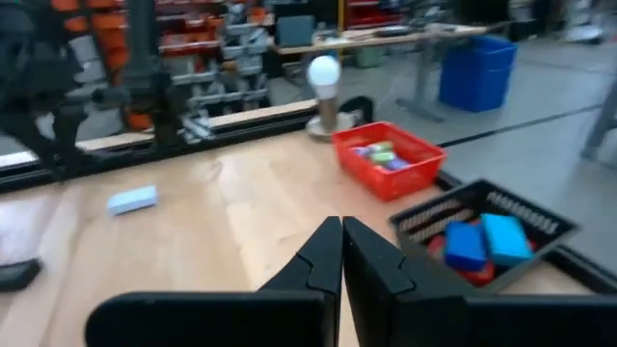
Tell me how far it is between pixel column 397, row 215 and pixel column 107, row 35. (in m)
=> 2.533
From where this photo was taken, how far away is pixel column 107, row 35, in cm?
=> 212.4
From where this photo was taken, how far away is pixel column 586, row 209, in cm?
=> 167.1
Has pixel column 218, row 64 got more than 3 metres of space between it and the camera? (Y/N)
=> N
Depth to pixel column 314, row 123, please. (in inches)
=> 25.6
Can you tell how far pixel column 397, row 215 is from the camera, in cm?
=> 33.4
